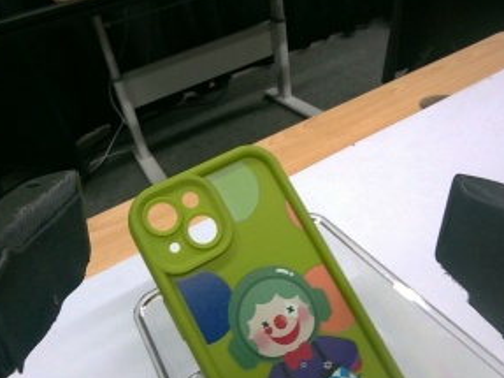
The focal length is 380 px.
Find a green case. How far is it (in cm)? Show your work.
Position in the image: (274, 324)
Edges: (193, 353), (339, 268)
Span in the image = √((339 - 193)² + (353 - 268)²) = 169 px
True span ≈ 7.4 cm
Depth = focal length × true span / span in the image = 380 × 7.4 / 169 = 16.6 cm
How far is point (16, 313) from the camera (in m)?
0.067
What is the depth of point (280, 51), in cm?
167.8
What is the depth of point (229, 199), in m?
0.174
